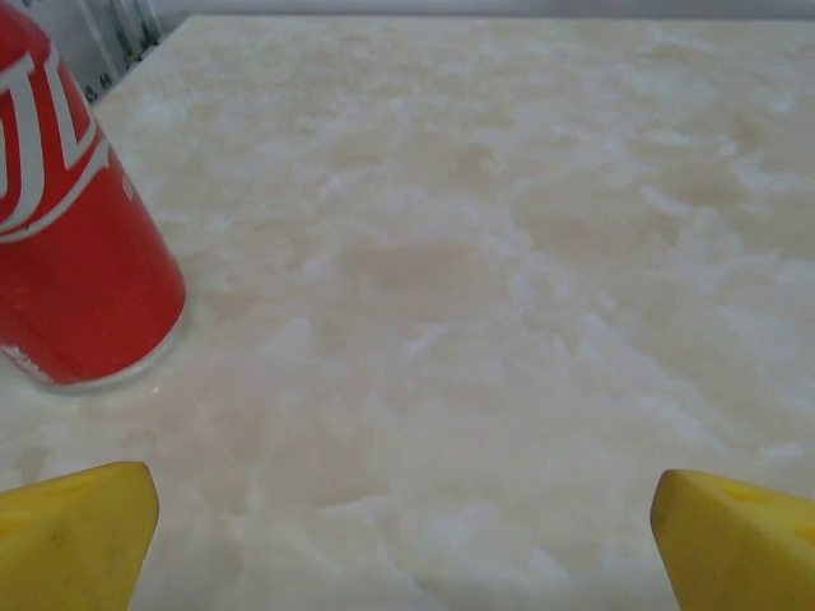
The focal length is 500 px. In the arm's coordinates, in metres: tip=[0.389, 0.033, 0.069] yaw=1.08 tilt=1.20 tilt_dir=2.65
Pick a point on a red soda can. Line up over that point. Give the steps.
Red soda can: at (77, 243)
Spot straight below the gripper: (405, 576)
Gap right in the image ≈ -0.093 m
Gap up in the image ≈ 0.070 m
Image right, in the arm's axes = (cos(yaw), sin(yaw)) = (cos(1.08), sin(1.08)) = (0.471, 0.882)
Image up, in the arm's axes = (-sin(yaw), cos(yaw)) = (-0.882, 0.471)
Move = gap right × image right + gap up × image up = -0.093 × (0.471, 0.882) + 0.070 × (-0.882, 0.471) = (-0.106, -0.049) m
New position = tip + move = (0.389, 0.033) + (-0.106, -0.049) = (0.283, -0.016) m
Length of the move = √((-0.106)² + (-0.049)²) = 0.117 m
Lined up before moving (within 0.02 m)? 0.117 ≥ 0.02, so no
